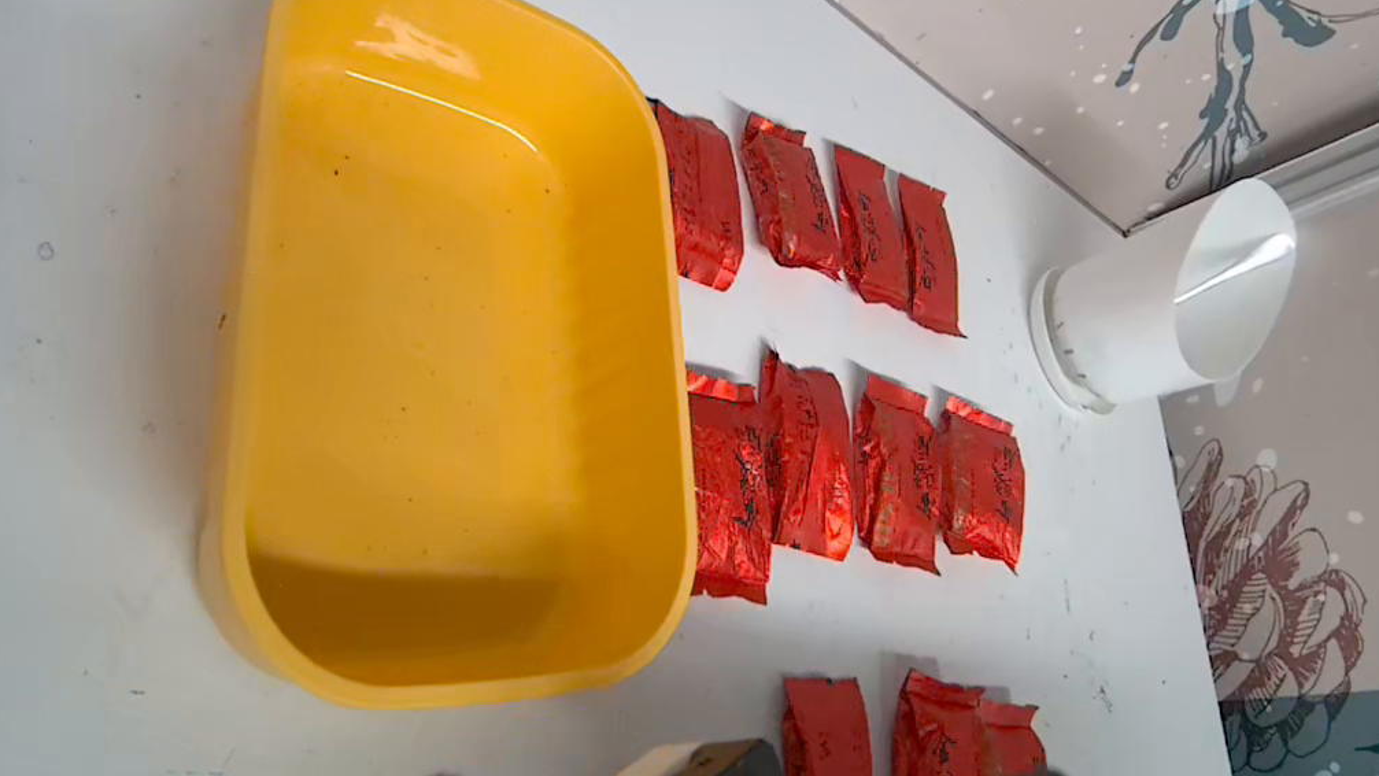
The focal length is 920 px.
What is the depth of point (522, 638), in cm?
34.9
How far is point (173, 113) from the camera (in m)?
0.33
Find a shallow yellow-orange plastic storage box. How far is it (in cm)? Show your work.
Position in the image: (447, 518)
Edges: (228, 312), (682, 357)
Size in pixels = √((682 − 228)² + (357 − 312)²) = 456 px
Actual size ≈ 16.3 cm
Distance = focal length × actual size / size in pixels = 920 × 16.3 / 456 = 32.9 cm
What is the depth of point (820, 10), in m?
0.67
